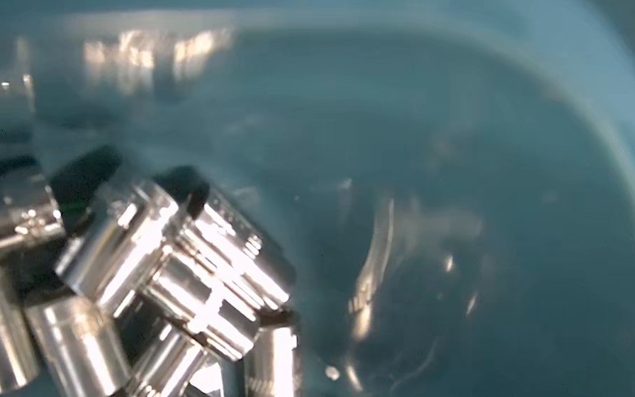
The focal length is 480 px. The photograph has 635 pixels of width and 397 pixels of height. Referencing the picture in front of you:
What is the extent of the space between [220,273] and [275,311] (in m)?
0.019

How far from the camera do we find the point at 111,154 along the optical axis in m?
0.082

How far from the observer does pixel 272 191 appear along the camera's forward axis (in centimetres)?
10.2

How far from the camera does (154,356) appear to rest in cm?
8.5

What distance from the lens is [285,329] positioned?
101mm

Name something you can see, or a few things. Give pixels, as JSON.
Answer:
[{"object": "curved wall", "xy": [624, 237]}]

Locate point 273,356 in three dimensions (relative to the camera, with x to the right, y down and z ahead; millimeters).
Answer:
(-9, 32, 100)

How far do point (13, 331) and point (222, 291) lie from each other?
38 millimetres

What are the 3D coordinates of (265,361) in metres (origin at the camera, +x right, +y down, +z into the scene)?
(-0.011, 0.033, 0.100)

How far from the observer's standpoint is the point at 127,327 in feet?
0.282

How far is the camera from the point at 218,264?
8.7 cm

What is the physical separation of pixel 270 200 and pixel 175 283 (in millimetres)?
28

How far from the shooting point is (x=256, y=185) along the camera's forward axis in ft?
0.327

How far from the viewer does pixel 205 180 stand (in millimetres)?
93
